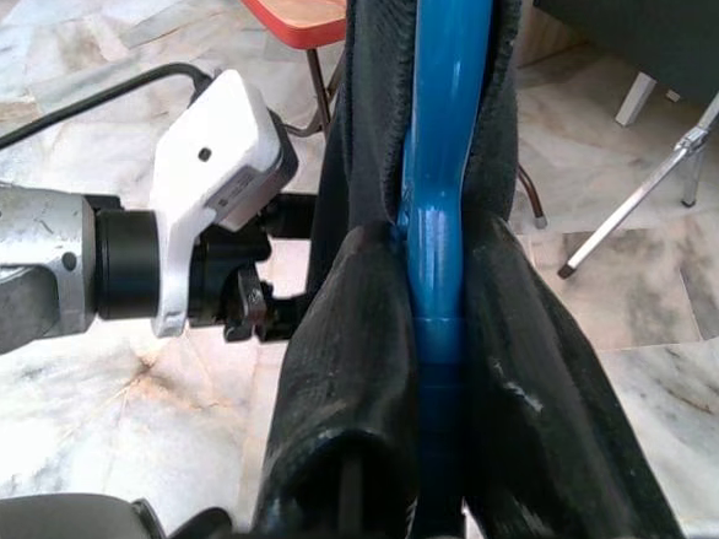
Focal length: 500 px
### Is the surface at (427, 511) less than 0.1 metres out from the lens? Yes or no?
Yes.

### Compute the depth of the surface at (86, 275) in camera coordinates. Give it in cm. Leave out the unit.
20.8

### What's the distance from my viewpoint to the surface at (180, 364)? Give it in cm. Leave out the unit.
96.7

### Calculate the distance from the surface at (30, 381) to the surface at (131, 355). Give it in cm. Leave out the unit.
18.4

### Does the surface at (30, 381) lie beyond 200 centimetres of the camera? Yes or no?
No.

